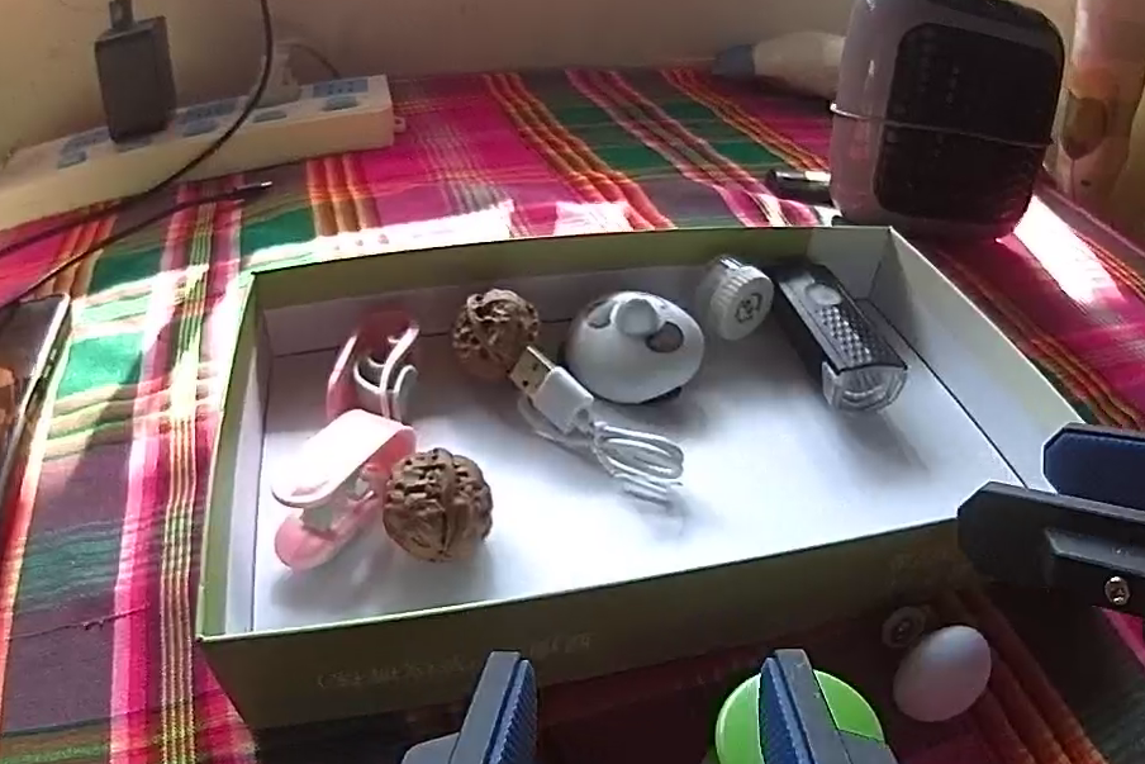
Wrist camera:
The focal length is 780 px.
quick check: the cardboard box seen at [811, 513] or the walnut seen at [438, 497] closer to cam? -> the walnut
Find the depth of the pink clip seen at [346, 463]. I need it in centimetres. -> 18.2cm
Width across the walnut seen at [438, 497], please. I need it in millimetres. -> 26mm
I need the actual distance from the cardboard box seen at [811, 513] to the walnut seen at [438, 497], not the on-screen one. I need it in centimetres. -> 10.5cm
